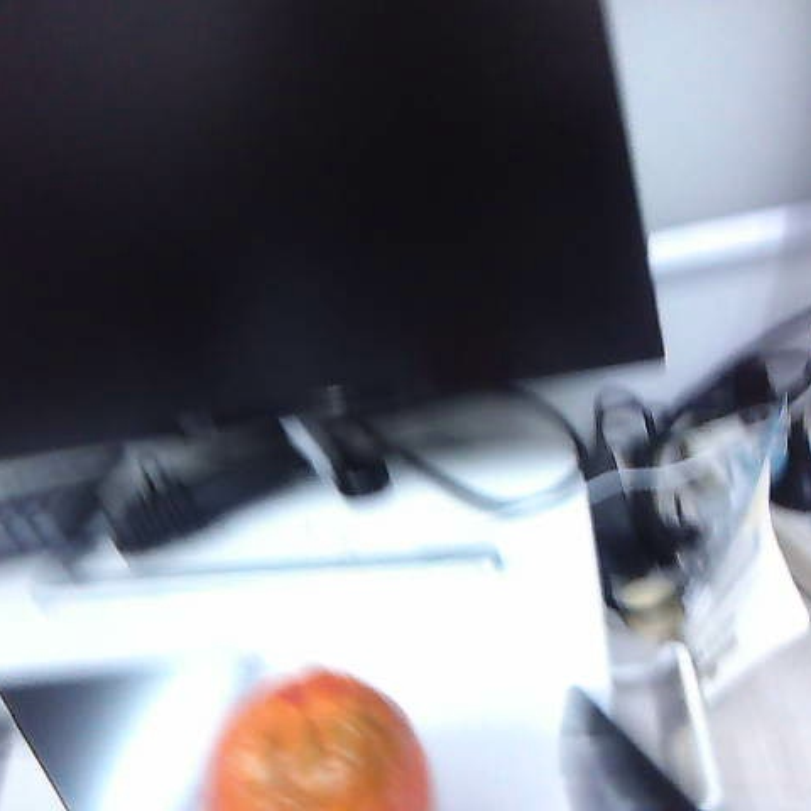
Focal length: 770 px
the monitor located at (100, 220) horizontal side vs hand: left
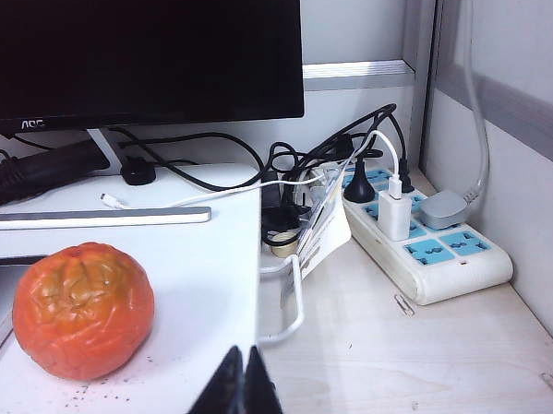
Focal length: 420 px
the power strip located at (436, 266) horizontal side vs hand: right
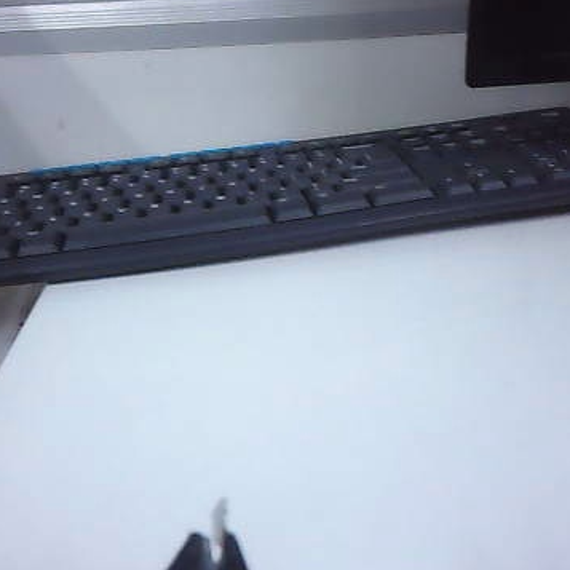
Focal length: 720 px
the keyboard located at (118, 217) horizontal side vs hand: left
